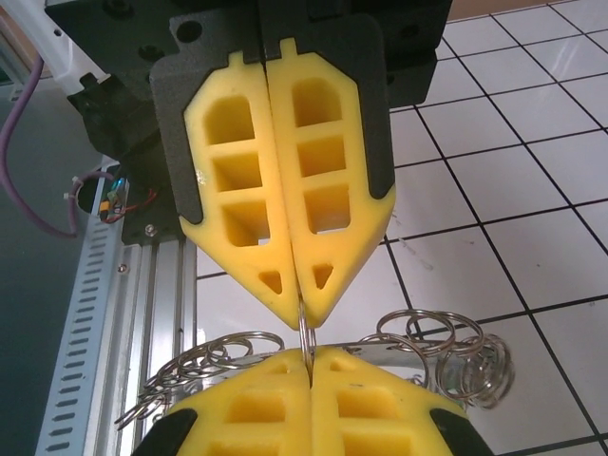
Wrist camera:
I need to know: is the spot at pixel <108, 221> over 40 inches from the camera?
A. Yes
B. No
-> B
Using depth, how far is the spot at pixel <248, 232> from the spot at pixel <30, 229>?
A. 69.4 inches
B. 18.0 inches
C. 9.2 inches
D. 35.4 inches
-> B
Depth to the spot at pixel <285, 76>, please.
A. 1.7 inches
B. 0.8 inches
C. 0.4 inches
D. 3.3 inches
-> D
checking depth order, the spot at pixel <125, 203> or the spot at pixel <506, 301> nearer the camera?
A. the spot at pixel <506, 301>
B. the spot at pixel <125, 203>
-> A
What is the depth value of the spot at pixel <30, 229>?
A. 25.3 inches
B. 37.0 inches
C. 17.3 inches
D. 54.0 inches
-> C
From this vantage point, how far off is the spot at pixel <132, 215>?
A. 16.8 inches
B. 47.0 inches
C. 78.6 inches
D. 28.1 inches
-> A
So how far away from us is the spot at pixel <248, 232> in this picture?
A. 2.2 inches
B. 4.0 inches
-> B
